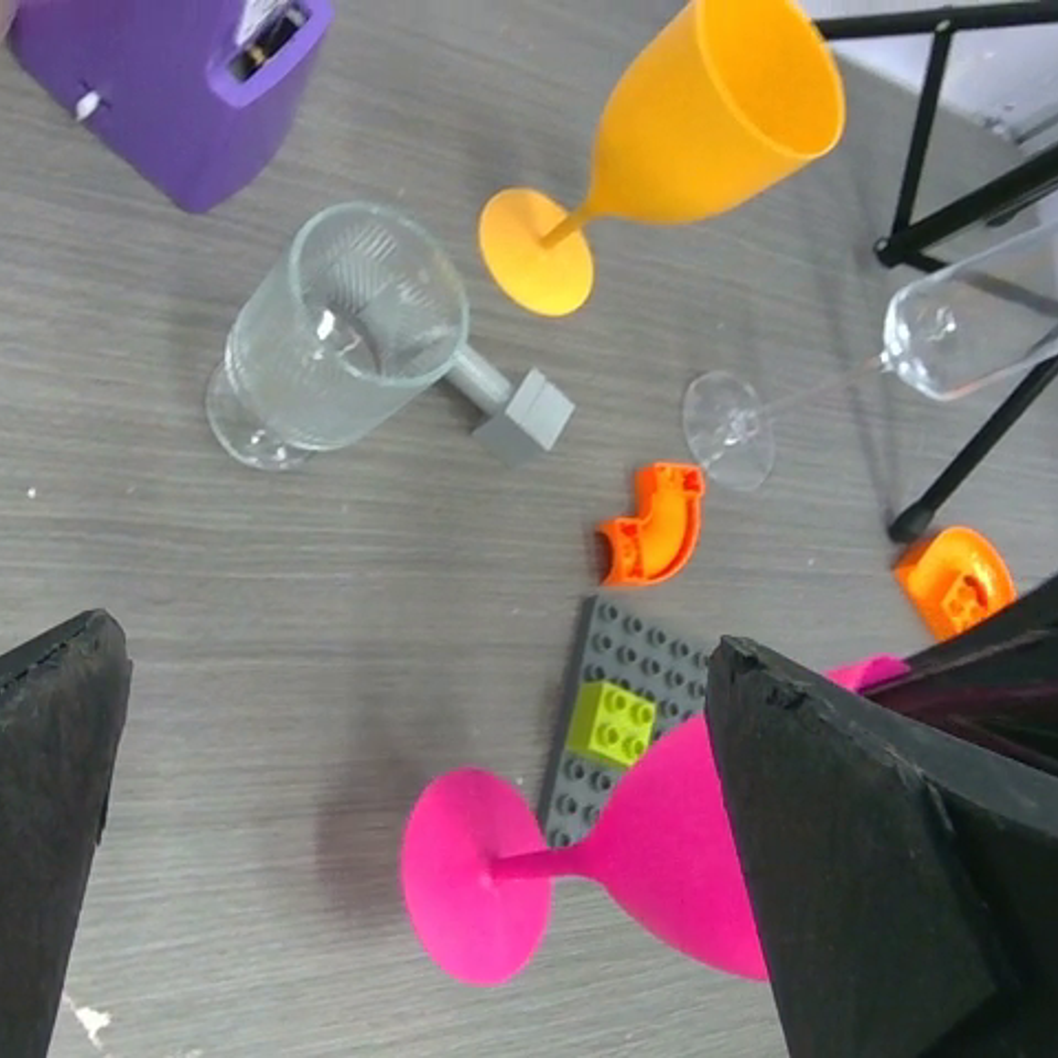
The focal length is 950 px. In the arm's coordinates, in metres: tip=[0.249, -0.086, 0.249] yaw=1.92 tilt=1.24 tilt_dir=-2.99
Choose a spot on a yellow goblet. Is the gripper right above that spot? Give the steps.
Yellow goblet: at (724, 111)
Going straight down, the gripper lands at: (106, 761)
Gap right in the image ≈ 0.171 m
Gap up in the image ≈ 0.239 m
Image right, in the arm's axes = (cos(yaw), sin(yaw)) = (cos(1.92), sin(1.92)) = (-0.342, 0.940)
Image up, in the arm's axes = (-sin(yaw), cos(yaw)) = (-0.940, -0.342)
Move = gap right * image right + gap up * image up = 0.171 * (-0.342, 0.940) + 0.239 * (-0.940, -0.342) = (-0.283, 0.079) m
Goal = tip + move = (0.249, -0.086) + (-0.283, 0.079) = (-0.034, -0.007) m
Distance to move = sqrt((-0.283)^2 + 0.079^2) = 0.294 m
Lined up (within 0.02 m)? 0.294 >= 0.02, so no
